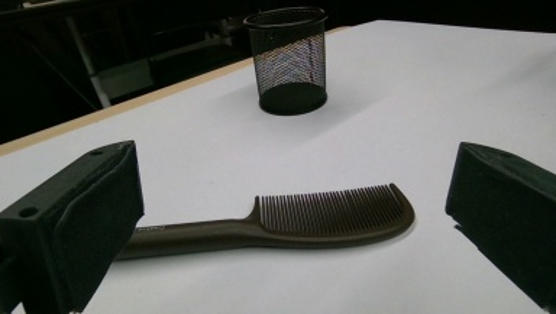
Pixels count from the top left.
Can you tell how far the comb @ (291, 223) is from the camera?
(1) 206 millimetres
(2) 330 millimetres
1
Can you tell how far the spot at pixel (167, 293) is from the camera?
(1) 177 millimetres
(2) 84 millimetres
1
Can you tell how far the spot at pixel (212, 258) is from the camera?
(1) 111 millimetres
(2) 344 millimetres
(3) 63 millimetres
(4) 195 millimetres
4
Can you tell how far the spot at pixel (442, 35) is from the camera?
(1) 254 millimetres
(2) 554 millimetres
2
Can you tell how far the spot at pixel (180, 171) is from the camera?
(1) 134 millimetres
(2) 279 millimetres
2
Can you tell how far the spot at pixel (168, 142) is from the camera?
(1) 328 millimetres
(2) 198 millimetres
1
